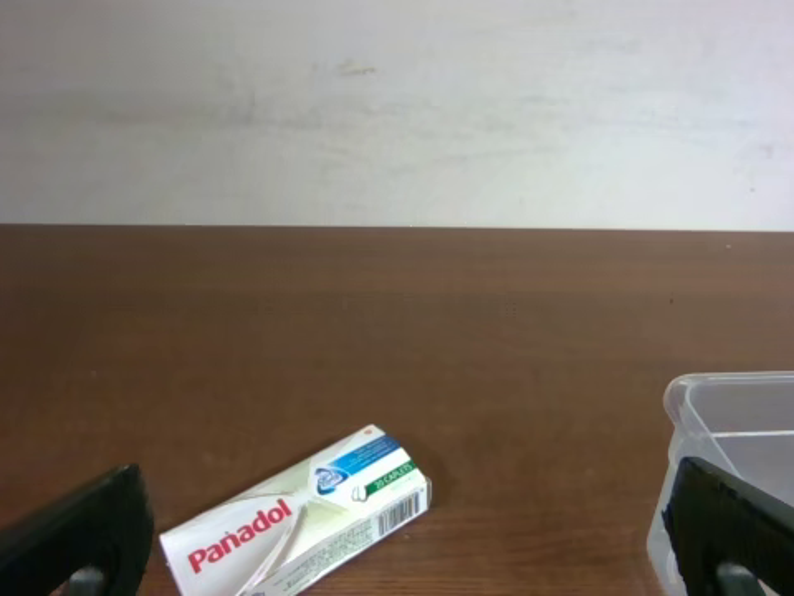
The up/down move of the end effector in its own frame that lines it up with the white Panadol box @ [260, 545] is 0.131 m down.
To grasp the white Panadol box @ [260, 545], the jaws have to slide left.
